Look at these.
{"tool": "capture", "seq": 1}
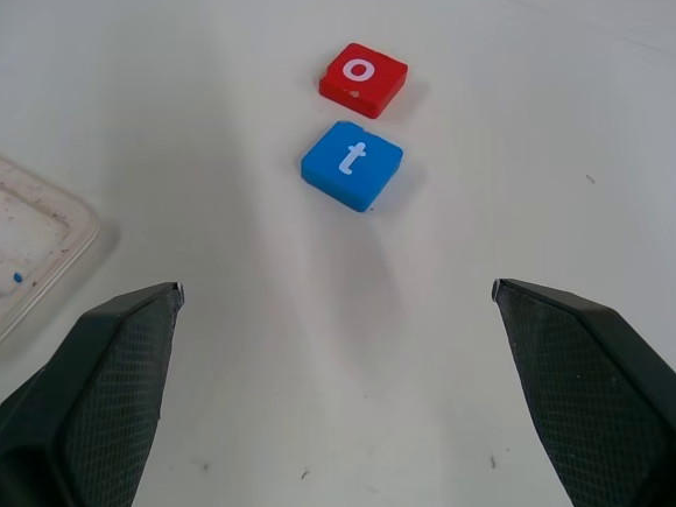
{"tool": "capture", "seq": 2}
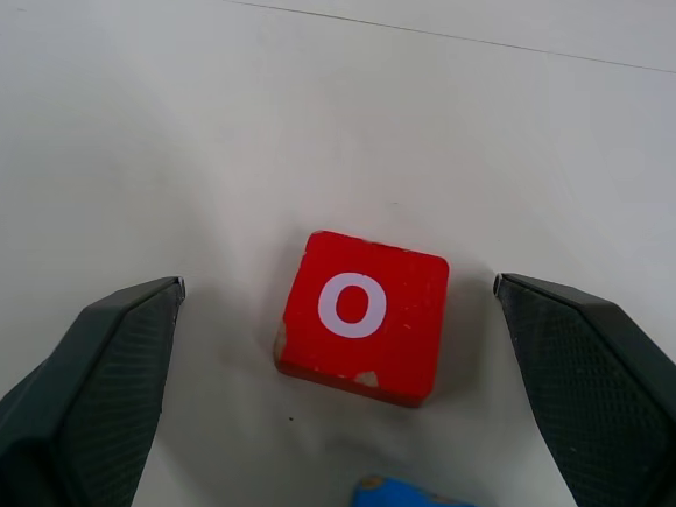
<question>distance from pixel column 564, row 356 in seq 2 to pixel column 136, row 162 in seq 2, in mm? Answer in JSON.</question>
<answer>{"answer_mm": 111}</answer>
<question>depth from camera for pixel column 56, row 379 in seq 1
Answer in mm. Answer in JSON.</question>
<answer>{"answer_mm": 60}</answer>
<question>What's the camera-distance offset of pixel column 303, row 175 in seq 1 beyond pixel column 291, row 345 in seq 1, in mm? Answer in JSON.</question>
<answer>{"answer_mm": 34}</answer>
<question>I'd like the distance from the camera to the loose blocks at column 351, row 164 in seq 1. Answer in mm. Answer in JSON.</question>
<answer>{"answer_mm": 188}</answer>
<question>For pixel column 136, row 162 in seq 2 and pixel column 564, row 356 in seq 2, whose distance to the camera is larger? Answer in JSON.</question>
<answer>{"answer": "pixel column 136, row 162 in seq 2"}</answer>
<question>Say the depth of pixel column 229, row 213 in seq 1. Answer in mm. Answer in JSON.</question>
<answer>{"answer_mm": 183}</answer>
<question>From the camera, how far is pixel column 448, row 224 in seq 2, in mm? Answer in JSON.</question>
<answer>{"answer_mm": 118}</answer>
